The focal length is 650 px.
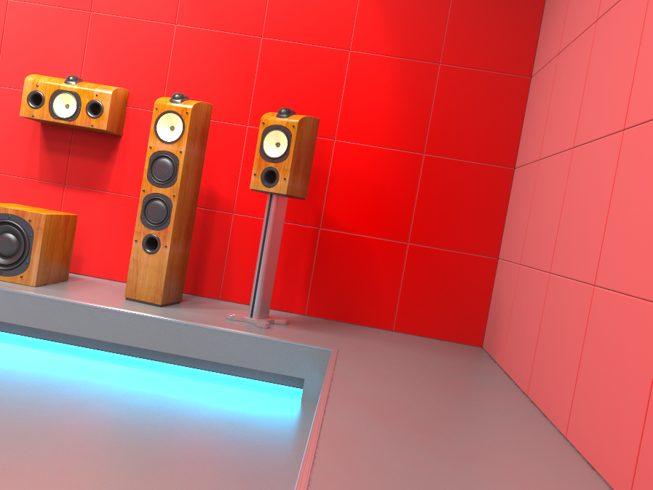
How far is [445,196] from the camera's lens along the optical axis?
11.7ft

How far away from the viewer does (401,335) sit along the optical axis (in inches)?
139

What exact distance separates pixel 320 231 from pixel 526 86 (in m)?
1.37

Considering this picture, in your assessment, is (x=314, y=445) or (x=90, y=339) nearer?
(x=314, y=445)

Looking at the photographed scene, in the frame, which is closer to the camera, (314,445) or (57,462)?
(314,445)

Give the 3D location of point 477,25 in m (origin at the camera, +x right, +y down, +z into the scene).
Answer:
(0.82, -1.20, 3.53)

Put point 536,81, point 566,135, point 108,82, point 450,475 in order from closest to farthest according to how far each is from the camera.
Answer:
point 450,475 < point 566,135 < point 536,81 < point 108,82

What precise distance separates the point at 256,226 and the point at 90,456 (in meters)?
1.90

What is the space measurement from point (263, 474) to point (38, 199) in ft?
8.06

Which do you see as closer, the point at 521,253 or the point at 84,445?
the point at 84,445

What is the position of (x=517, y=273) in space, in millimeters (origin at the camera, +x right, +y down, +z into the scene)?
(909, 135, 3097)

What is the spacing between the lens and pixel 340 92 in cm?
359

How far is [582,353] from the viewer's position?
2081mm

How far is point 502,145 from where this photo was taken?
3545 mm

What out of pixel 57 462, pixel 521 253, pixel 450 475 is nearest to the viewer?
pixel 450 475

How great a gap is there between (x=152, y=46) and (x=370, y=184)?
1465 mm

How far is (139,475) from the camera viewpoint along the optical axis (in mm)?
1861

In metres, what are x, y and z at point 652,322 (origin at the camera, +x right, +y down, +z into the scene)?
(0.82, 0.19, 1.64)

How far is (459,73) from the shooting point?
3.54 metres

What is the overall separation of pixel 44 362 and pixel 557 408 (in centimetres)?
208

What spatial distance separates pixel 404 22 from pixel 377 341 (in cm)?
174

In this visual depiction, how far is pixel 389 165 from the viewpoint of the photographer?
3585 millimetres

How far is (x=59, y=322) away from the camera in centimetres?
292
